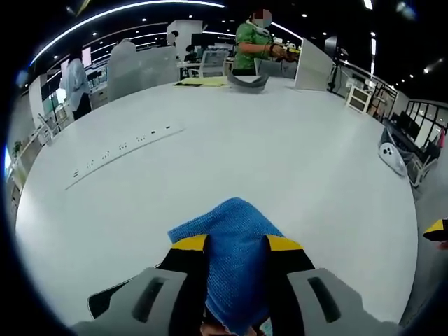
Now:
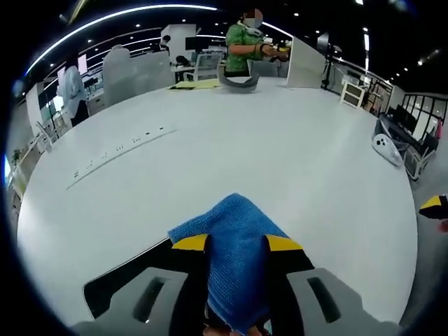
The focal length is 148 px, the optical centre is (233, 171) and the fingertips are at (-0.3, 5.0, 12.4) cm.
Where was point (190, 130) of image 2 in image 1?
[198, 131]
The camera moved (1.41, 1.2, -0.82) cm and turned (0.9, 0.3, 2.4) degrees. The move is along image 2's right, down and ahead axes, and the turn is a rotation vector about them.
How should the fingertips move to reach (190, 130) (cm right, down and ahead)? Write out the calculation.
In image 1: (198, 131)
Lens distortion: small
With the camera's turn undone = (198, 131) rotated by (-0.9, -0.3, -2.4) degrees = (196, 135)
Disparity in x = 196 - 190 = 6 px, too small to triangulate
Depth ≈ 29.2 cm
Right of the camera ≈ -8.8 cm
Down from the camera ≈ -8.6 cm
From the fingertips = (right, down, depth) - fingertips = (-8.8, -8.6, 29.2) - (-0.3, 5.0, 12.4) = (-8.5, -13.6, 16.8) cm
Between the fingers? no
